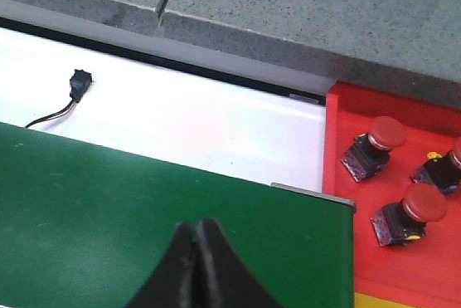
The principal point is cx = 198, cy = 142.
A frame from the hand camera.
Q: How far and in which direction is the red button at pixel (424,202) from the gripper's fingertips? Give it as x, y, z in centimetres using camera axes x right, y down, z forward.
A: (20.1, 2.2, 24.8)
